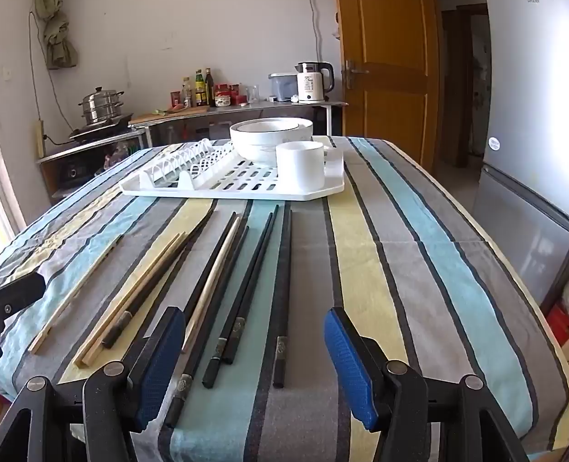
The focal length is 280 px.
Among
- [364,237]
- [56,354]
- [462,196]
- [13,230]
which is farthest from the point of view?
[462,196]

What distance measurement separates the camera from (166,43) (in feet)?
4.716

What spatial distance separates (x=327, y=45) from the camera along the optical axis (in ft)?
5.438

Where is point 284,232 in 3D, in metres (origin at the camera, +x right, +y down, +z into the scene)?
(0.000, 0.002, 0.320)

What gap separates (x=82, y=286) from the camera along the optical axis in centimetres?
23.5

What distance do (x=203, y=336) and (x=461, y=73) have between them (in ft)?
11.534

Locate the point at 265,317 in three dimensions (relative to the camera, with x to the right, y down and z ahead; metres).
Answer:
(-0.014, 0.067, 0.212)

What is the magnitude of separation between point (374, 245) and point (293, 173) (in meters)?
0.151

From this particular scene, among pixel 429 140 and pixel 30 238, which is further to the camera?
pixel 429 140

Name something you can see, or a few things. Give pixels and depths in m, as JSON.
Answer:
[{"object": "black chopsticks", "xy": [249, 282], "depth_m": 0.245}]

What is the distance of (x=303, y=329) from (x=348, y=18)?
68.64 inches

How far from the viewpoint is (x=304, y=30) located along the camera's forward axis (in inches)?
61.99

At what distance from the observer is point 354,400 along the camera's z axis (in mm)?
75

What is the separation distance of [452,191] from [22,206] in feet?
10.497

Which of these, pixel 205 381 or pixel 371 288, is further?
pixel 371 288

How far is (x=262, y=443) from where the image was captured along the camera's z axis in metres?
0.124

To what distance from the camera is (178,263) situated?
0.273 m

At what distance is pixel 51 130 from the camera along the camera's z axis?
126.1cm
